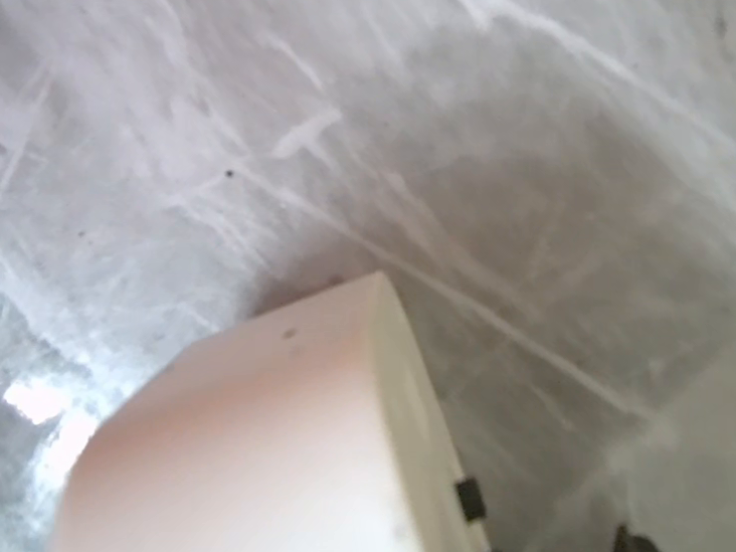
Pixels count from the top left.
Prompt: Which of these two is further from the camera: the cream alarm clock at (x=256, y=540), the point at (x=318, y=165)?
Response: That's the point at (x=318, y=165).

Prompt: Please estimate how far the point at (x=571, y=210) lies from the cream alarm clock at (x=256, y=540). A rough figure will do.
Response: It's about 6 cm.

Prompt: How far is the point at (x=60, y=54) away from the point at (x=318, y=165)? A rough figure will do.
Response: roughly 4 cm

Prompt: what's the real distance the point at (x=173, y=253) to the point at (x=533, y=223)
A rough figure will do.
Response: That's roughly 5 cm.

